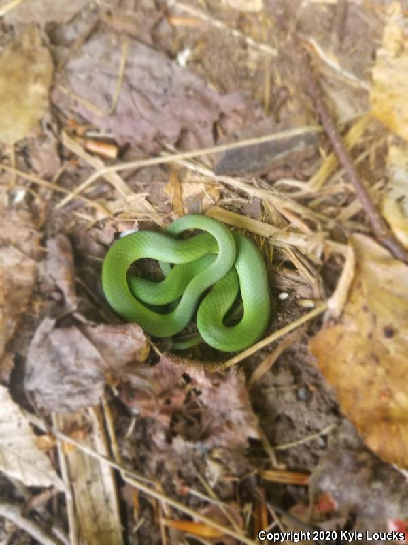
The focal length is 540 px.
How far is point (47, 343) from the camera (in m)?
0.225
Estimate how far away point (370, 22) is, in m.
0.167
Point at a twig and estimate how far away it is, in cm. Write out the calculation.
Position in the image: (273, 336)
Edge pixels: (217, 369), (326, 305)
Span in pixels = √((326 − 217)² + (369 − 305)²) = 126 px
Physical span ≈ 5.4 cm
Depth = focal length × physical span / span in pixels = 540 × 5.4 / 126 = 23.1 cm
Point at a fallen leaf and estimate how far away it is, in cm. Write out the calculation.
Position in the image: (141, 95)
Edge pixels: (64, 73), (243, 107)
Span in pixels = √((243 − 64)² + (107 − 73)²) = 182 px
Physical span ≈ 6.5 cm
Depth = focal length × physical span / span in pixels = 540 × 6.5 / 182 = 19.3 cm
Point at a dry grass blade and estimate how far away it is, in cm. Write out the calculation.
Position in the image: (195, 154)
Edge pixels: (66, 201), (319, 127)
Span in pixels = √((319 − 66)² + (201 − 127)²) = 264 px
Physical span ≈ 9.6 cm
Depth = focal length × physical span / span in pixels = 540 × 9.6 / 264 = 19.6 cm
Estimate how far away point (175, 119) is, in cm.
19.2
